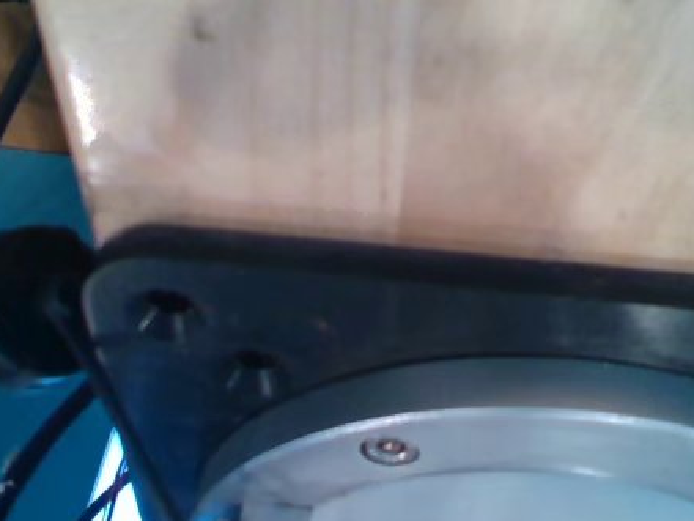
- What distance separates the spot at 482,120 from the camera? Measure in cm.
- ~11.6 centimeters
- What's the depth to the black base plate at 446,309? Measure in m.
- ~0.133 meters
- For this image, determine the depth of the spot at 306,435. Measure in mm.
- ~138 millimeters
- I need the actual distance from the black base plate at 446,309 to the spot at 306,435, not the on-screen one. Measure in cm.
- ~2.8 centimeters
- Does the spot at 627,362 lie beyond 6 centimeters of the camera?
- yes
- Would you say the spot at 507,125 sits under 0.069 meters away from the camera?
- no
